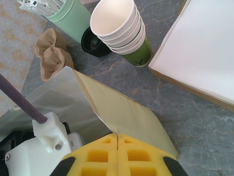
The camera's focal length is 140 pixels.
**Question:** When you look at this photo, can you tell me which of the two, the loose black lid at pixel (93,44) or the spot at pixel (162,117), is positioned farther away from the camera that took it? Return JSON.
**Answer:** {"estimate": "loose black lid at pixel (93,44)"}

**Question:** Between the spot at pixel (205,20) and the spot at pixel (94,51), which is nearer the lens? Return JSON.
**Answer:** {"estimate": "spot at pixel (205,20)"}

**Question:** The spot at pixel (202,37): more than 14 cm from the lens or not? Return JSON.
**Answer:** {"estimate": true}

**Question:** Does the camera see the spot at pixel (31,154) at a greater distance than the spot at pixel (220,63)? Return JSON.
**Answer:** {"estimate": false}

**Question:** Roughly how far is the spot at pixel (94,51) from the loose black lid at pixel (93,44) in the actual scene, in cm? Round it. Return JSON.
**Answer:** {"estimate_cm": 4}

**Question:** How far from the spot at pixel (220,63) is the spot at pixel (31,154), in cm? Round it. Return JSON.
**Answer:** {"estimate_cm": 32}

